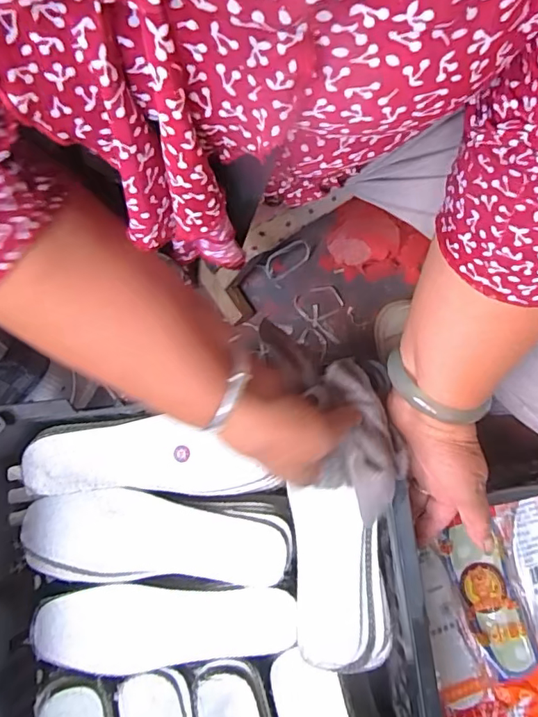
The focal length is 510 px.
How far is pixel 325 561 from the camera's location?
0.442 m

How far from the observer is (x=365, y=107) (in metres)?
0.189

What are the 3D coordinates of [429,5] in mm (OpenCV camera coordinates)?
(47, -103, 147)

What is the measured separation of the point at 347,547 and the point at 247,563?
8.8 cm

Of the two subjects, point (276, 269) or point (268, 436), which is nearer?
point (268, 436)

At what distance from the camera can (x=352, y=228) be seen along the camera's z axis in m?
0.707

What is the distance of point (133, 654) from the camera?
1.485 ft

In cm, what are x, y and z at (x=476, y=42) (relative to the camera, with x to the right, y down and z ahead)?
(7.0, -10.6, 16.9)

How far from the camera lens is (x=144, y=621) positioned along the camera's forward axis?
0.459 m

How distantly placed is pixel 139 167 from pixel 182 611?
1.281 feet

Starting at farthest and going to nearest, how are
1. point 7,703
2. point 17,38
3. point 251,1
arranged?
point 7,703, point 17,38, point 251,1

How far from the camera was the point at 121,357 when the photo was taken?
281 mm

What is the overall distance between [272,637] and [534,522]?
0.336 m

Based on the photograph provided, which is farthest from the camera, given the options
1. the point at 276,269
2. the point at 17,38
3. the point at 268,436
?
the point at 276,269

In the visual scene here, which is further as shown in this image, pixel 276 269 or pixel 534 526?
pixel 276 269

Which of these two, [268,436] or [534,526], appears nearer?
[268,436]

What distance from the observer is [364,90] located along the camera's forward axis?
0.594ft

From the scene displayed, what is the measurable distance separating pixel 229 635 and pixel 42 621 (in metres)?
0.163

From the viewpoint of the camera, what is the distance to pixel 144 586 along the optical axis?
46.6 cm

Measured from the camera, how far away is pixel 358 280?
0.709m

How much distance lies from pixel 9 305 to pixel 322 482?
0.221 metres

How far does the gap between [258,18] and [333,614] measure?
427 mm

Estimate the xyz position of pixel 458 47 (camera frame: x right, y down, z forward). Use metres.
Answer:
(0.064, -0.104, 0.169)
